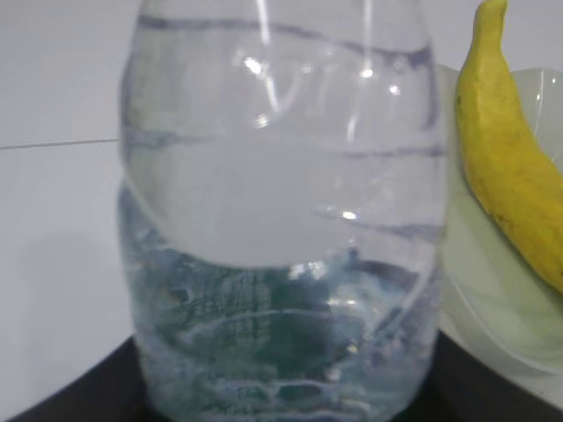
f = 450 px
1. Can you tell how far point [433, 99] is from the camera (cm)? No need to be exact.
Roughly 40 cm from the viewpoint.
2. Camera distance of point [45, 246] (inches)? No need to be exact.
10 in from the camera.
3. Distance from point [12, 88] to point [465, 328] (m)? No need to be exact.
That's roughly 0.40 m.
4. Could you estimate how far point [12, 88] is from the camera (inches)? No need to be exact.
Looks like 16 in.
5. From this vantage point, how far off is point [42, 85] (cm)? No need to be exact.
About 40 cm from the camera.
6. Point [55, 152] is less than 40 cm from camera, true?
Yes
